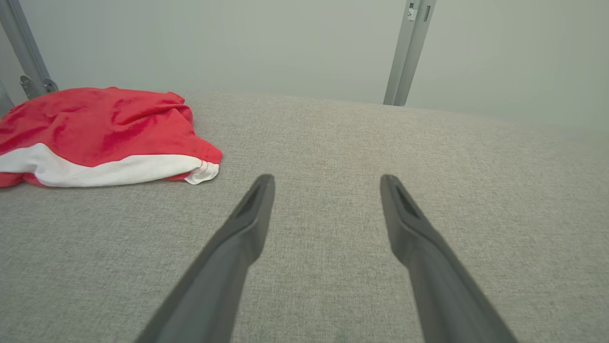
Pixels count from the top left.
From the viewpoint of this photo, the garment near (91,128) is 26.2 centimeters away.
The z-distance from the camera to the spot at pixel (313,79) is 70.0 centimeters.
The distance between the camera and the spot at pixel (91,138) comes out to 25.7 centimeters.
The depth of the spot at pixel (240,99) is 39.7 centimeters.
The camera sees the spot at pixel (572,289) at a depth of 17.6 centimeters.
